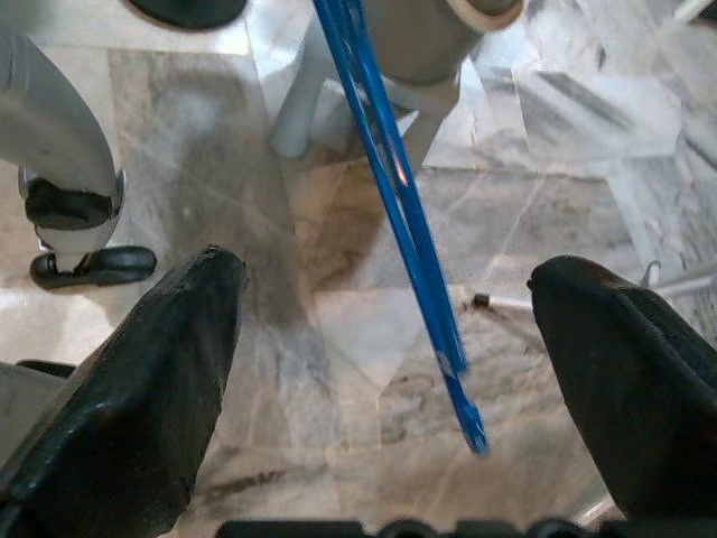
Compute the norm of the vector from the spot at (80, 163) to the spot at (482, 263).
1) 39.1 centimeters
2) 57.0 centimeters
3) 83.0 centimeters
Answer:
3
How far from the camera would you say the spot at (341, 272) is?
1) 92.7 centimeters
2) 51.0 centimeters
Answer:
1
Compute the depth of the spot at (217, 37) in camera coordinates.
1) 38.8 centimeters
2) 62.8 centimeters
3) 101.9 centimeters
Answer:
3
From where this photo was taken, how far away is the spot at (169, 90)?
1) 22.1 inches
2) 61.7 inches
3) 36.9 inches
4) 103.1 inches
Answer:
3
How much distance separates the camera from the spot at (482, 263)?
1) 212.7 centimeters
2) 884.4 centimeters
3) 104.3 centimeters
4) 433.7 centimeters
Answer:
3
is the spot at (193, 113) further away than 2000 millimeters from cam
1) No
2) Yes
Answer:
1
